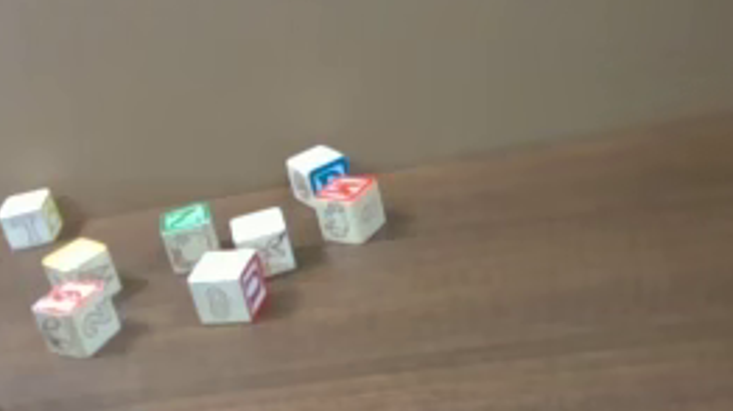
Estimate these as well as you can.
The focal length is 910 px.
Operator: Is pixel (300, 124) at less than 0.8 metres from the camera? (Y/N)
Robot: Y
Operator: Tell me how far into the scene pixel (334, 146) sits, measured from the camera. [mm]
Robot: 642 millimetres
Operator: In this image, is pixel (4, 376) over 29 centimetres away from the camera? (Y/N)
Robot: Y
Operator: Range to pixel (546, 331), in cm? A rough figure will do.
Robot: 44 centimetres
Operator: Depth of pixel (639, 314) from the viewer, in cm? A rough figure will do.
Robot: 43 centimetres
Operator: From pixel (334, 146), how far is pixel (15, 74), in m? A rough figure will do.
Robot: 0.22 metres
